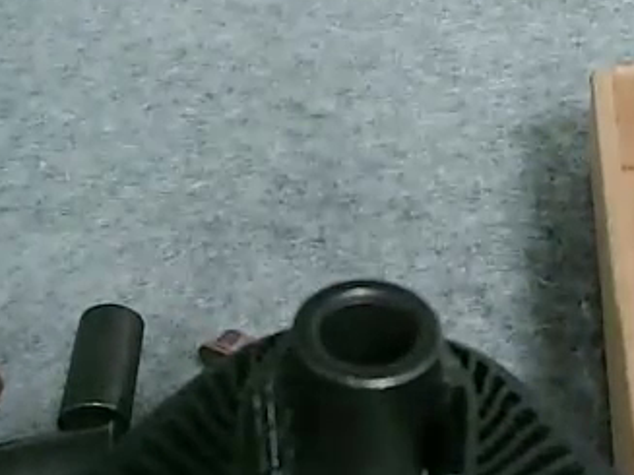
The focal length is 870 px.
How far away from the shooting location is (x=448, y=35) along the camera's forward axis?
0.356 m

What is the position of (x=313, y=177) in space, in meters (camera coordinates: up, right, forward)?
(0.021, -0.001, 0.303)

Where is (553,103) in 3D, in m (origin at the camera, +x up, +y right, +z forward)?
(0.050, 0.088, 0.316)

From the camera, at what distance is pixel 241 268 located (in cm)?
27.7

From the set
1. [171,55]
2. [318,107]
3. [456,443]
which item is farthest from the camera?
[171,55]

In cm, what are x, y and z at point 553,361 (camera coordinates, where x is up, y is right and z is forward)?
(-3.4, 6.5, 23.6)

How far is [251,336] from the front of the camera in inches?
10.12

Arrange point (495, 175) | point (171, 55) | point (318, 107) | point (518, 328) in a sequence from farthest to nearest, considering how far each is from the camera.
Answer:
point (171, 55), point (318, 107), point (495, 175), point (518, 328)

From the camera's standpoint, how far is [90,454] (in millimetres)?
222

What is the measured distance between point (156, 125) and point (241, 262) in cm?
8.4

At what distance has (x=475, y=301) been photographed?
0.255 meters

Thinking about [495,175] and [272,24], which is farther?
[272,24]

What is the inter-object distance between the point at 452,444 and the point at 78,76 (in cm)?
29.1

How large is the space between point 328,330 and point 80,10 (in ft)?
1.066

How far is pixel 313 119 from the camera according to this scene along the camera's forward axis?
1.070ft

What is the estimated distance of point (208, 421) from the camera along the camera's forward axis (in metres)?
0.105

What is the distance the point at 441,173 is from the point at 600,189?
2.84 inches

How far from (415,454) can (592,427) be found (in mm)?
117

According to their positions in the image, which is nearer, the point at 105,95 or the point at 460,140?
the point at 460,140

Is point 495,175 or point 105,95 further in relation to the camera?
point 105,95

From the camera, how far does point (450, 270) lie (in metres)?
0.265

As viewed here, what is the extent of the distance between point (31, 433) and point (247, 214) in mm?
92

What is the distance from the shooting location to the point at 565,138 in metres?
0.302
